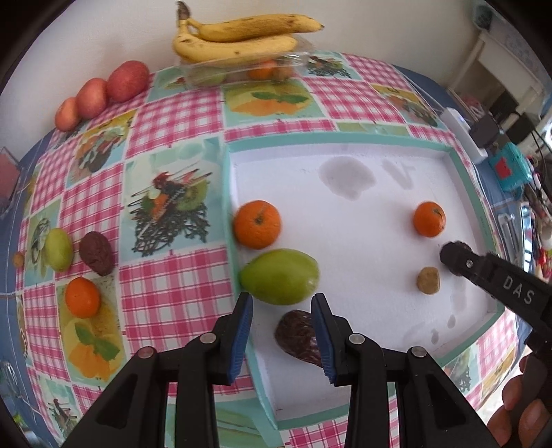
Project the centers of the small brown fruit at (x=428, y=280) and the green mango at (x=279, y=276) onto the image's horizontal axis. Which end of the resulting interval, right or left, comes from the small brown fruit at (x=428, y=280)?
right
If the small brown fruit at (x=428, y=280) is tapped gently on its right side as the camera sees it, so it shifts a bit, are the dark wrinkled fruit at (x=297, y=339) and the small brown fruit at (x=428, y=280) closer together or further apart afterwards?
closer together
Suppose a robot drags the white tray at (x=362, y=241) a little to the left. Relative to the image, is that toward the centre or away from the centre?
toward the centre
